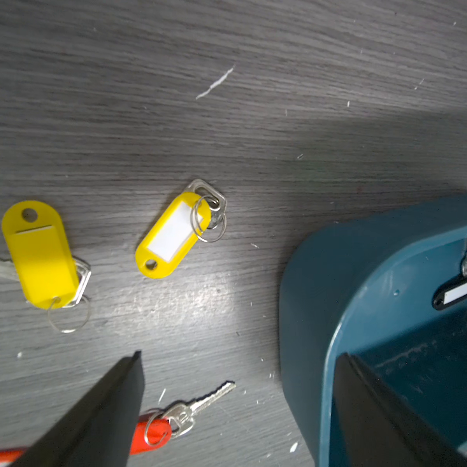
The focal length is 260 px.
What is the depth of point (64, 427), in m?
0.061
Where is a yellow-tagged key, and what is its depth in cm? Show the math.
Location: (31, 222)
Edge pixels: (23, 201), (59, 307)
Size in pixels = √((59 - 23)² + (307 - 201)²) = 112 px
Real size ≈ 4.9 cm
Depth = focal length × real size / size in pixels = 260 × 4.9 / 112 = 11.4 cm
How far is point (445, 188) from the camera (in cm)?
20.8
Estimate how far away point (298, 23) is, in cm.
13.5
